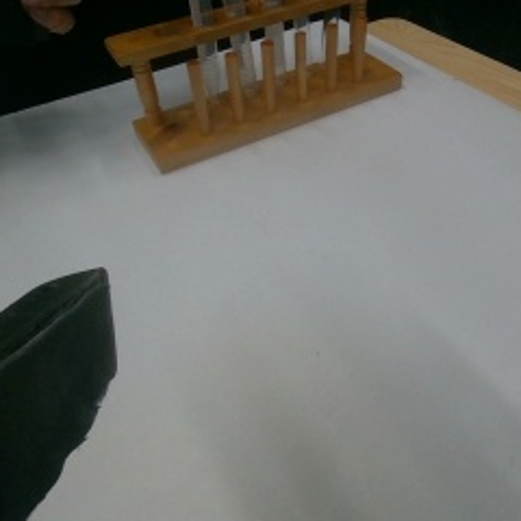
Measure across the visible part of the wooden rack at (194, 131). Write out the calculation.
Physical span ~ 21.0 cm
Edges: (142, 103), (366, 25)
Span in the image = sqrt((366 - 142)**2 + (103 - 25)**2) = 237 px
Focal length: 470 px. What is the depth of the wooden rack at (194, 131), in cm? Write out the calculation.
Depth = focal length * physical span / span in the image = 470 * 21.0 / 237 = 41.6 cm
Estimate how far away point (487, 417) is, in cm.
22.7
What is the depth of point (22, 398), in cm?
6.3
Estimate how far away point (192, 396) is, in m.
0.243
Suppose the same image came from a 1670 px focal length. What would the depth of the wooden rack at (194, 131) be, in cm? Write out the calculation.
Depth = focal length * physical span / span in the image = 1670 * 21.0 / 237 = 148.0 cm
